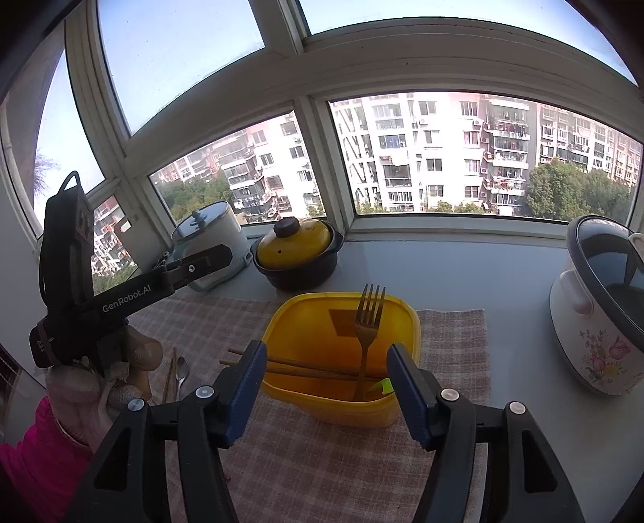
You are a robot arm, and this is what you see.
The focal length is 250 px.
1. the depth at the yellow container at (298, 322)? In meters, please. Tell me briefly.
About 0.276 m from the camera.
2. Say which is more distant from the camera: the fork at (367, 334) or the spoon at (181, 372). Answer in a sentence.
I think the spoon.
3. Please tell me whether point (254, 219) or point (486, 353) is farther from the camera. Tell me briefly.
Point (254, 219), I'd say.
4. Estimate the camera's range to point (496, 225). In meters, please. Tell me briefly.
Depth: 0.450 m.
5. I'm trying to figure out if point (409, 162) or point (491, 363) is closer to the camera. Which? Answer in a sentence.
Point (491, 363) is nearer.
